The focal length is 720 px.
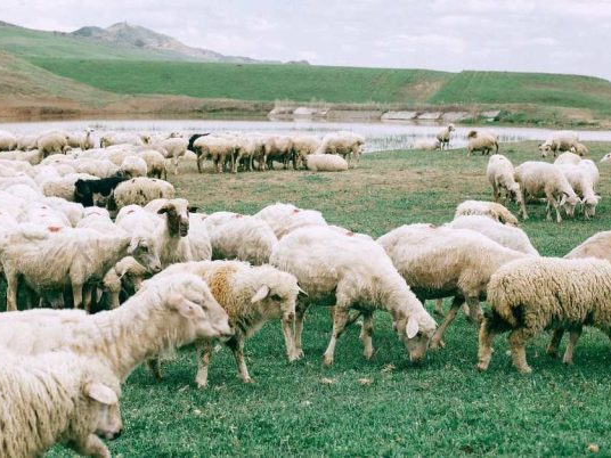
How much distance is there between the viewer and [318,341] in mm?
10656

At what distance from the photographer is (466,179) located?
1067 inches

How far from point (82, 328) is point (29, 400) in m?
1.79

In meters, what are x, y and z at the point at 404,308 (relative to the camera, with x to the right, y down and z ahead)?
(1.29, 1.04, 9.56)

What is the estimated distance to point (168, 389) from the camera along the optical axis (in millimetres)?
8457

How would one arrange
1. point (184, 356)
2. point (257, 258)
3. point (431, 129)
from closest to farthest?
1. point (184, 356)
2. point (257, 258)
3. point (431, 129)

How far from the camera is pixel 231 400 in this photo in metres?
7.96

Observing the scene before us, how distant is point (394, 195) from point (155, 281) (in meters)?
17.0

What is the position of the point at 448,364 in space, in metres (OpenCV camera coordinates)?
(1.80, 1.70, 9.23)

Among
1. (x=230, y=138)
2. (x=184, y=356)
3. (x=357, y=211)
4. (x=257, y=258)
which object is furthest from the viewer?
(x=230, y=138)

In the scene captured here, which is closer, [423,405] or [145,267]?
[423,405]

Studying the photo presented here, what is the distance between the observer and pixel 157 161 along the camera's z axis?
27.8 meters

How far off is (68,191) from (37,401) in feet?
53.0

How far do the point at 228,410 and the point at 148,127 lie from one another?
186ft

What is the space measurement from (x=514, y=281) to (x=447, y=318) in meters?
1.94

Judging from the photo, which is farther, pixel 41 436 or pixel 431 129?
pixel 431 129

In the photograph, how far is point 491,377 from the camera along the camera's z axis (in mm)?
8528

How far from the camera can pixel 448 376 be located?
8.62 m

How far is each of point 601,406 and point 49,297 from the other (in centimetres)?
816

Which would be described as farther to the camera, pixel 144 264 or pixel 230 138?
pixel 230 138

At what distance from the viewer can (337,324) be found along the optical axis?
9.85 meters

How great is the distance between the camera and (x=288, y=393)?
8199 mm

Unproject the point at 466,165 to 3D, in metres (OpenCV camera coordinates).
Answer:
(6.87, -2.70, 31.30)
